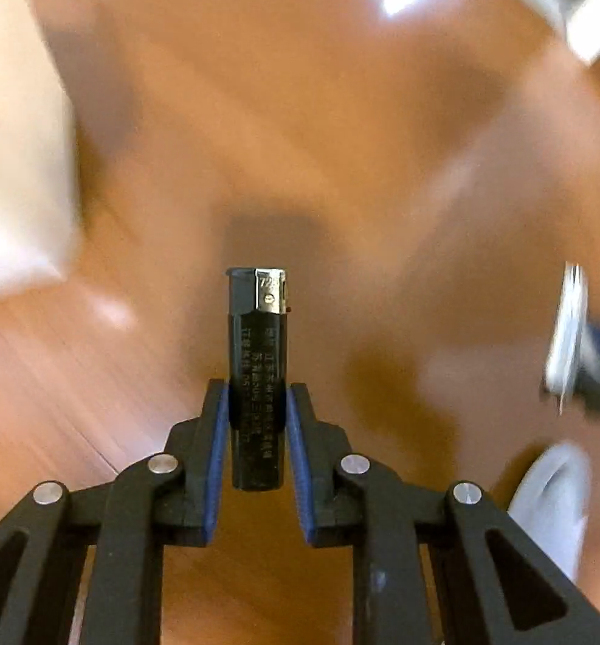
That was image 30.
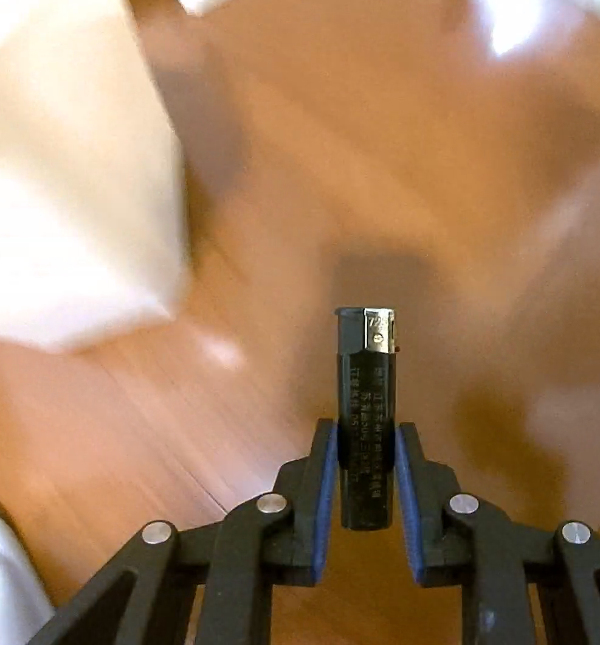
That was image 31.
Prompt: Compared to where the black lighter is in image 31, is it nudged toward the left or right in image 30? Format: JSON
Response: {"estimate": "left"}

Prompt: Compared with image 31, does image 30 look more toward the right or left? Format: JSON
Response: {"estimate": "right"}

